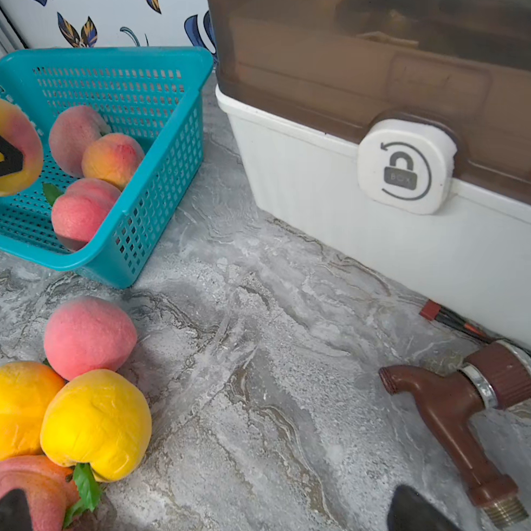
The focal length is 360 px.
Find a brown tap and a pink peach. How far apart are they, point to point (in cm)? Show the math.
Brown tap: pixel (498, 380), depth ~ 23.2 cm
Pink peach: pixel (79, 127), depth ~ 43.5 cm
Difference across the image ~ 41.9 cm
Depth difference = 43.5 - 23.2 = 20.3 cm
Total distance = sqrt(difference across the image**2 + depth difference**2) = sqrt(41.9**2 + 20.3**2) = 46.6 cm
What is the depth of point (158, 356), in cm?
35.1
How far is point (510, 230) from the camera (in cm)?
19.0
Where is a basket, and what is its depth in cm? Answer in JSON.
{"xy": [140, 84], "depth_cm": 43.2}
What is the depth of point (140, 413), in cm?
28.2
